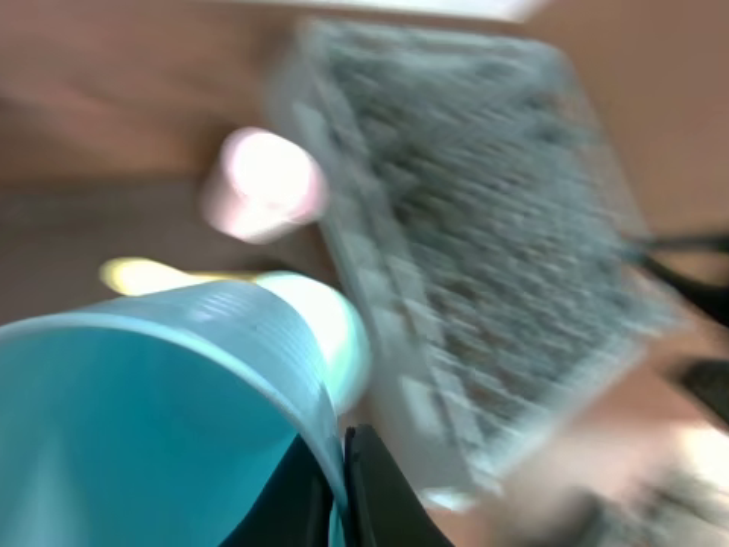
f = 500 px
### Let me know the depth of pixel (287, 477). I need it in centimeters.
Roughly 7.1 cm.

### Let me know the depth of pixel (403, 499). I need it in centimeters.
Roughly 6.8 cm.

### Let me know the depth of pixel (723, 398). I need it in centimeters.
Roughly 23.4 cm.

### Let me know the depth of pixel (378, 524). I need it in centimeters.
Roughly 6.1 cm.

### Let me know the depth of pixel (608, 58). I need it in centimeters.
Roughly 83.1 cm.

